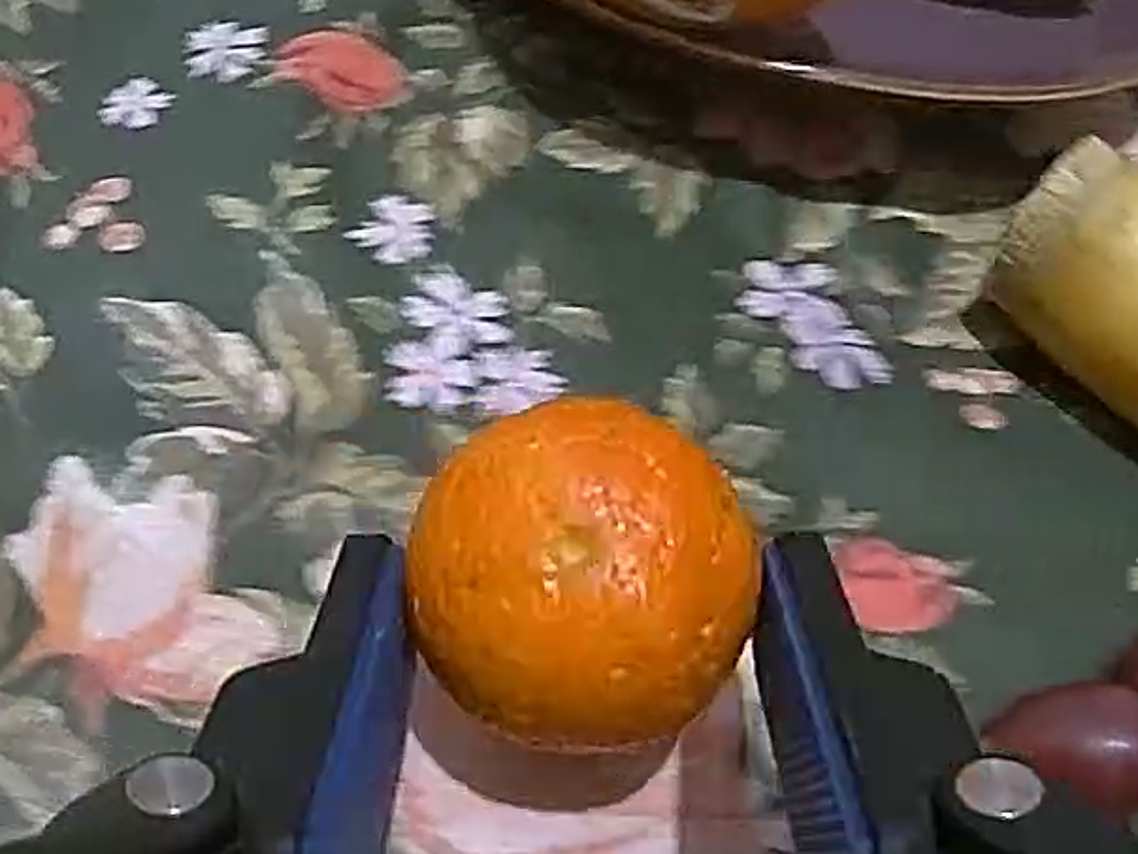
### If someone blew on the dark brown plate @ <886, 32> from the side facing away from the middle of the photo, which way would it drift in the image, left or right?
Left

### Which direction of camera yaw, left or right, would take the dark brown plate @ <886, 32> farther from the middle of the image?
Left

